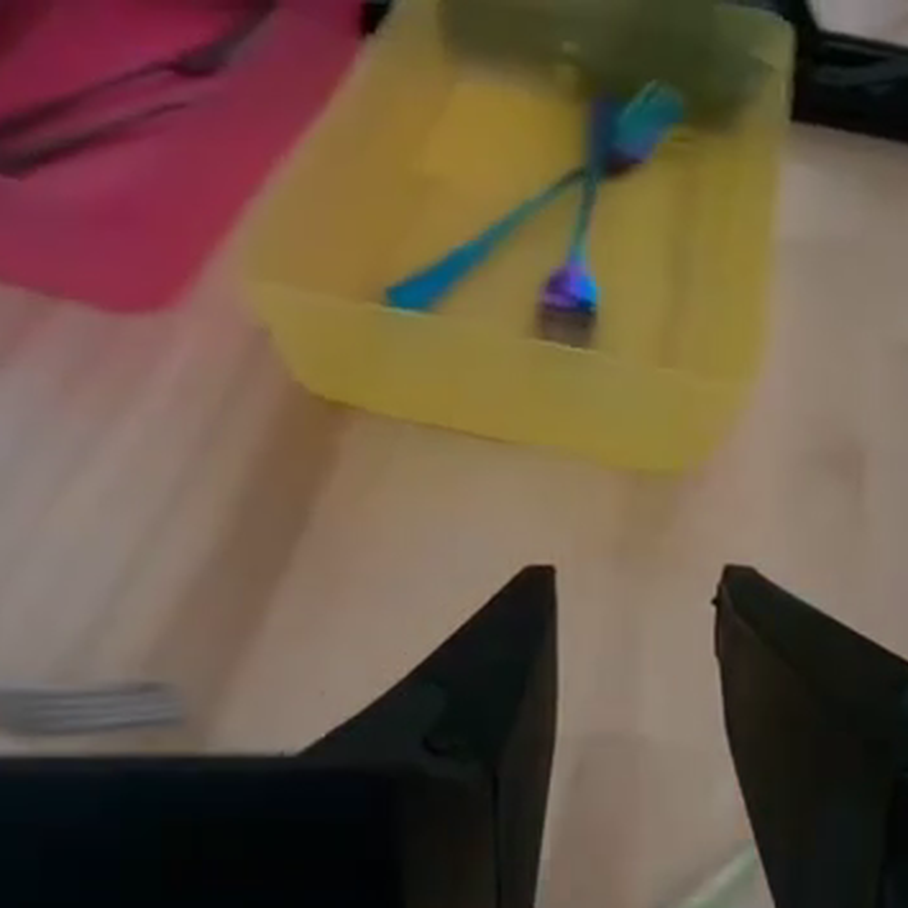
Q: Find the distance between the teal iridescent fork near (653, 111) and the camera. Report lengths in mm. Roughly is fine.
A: Approximately 437 millimeters.
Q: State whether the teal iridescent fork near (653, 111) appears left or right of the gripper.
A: Right.
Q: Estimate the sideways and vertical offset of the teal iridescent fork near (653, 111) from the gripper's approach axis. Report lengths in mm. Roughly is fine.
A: Right 29 millimeters / up 84 millimeters.
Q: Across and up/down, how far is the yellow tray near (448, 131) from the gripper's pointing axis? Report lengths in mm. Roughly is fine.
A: Left 79 millimeters / up 74 millimeters.
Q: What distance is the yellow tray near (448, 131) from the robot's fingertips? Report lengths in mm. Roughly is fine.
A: Approximately 390 millimeters.
